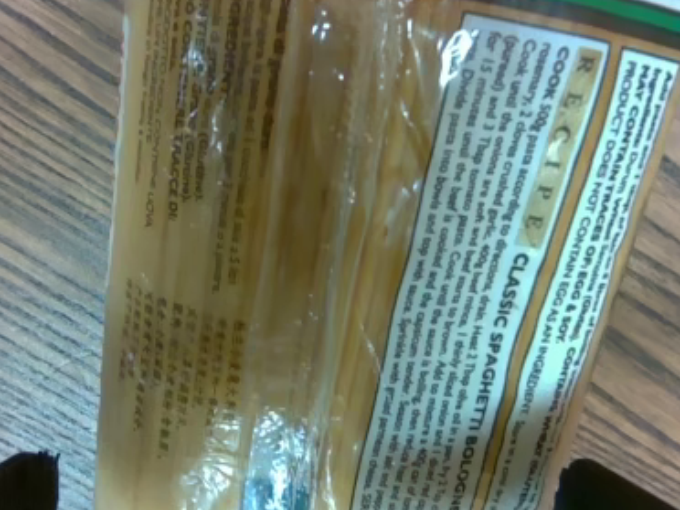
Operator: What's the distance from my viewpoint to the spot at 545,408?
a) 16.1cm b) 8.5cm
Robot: b
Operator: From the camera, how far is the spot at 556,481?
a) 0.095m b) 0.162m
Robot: a
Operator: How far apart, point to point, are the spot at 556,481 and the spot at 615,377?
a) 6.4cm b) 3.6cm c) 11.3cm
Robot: b
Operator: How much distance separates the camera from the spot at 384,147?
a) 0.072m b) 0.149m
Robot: a
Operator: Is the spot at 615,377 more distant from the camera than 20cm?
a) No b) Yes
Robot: a
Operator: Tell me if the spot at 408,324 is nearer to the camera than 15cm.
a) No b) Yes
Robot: b
